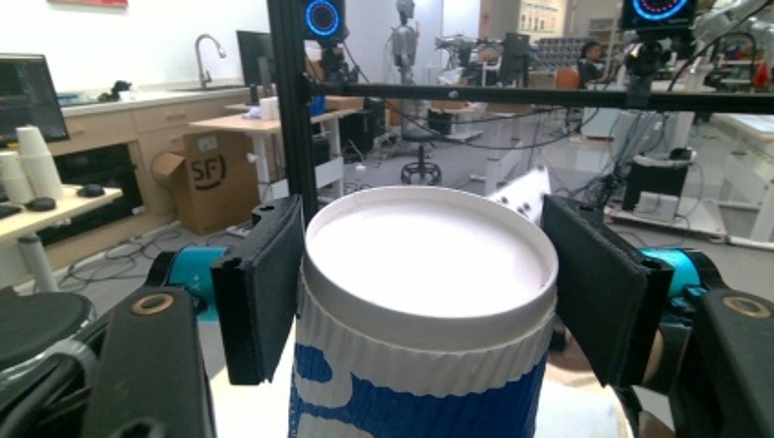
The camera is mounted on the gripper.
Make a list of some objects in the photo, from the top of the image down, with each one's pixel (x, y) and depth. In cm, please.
- humanoid robot: [404, 39], 415.7 cm
- black computer monitor: [258, 61], 268.6 cm
- black computer monitor: [513, 62], 286.0 cm
- black computer monitor: [28, 95], 143.5 cm
- cardboard box: [331, 103], 266.0 cm
- white paper cup stack: [39, 165], 133.9 cm
- black stool: [429, 172], 352.1 cm
- cardboard box: [212, 183], 255.4 cm
- black computer mouse: [88, 190], 143.8 cm
- white paper cup stack: [19, 190], 133.3 cm
- black computer mouse: [41, 203], 129.8 cm
- black stool: [30, 325], 92.7 cm

